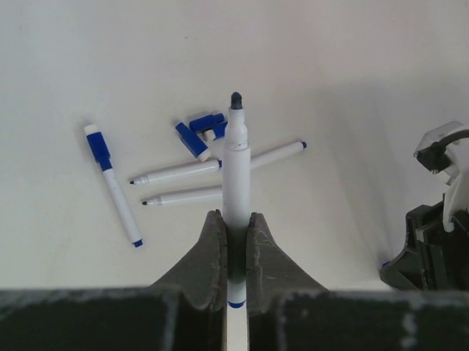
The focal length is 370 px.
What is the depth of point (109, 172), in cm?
31.9
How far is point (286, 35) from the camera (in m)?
0.411
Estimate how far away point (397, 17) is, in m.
0.470
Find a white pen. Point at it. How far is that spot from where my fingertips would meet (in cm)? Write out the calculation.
Where the fingertips would meet: pixel (239, 220), depth ≈ 14.9 cm
White pen: pixel (95, 142), depth ≈ 31.8 cm
Forward = object depth − fingertip depth = 31.8 − 14.9 = 16.9 cm
Right of the fingertips ≈ -12.6 cm
Down from the fingertips ≈ -4.7 cm
Straight-line distance = √(forward² + right² + down²) = √(16.9² + (-12.6)² + (-4.7)²) = 21.6 cm
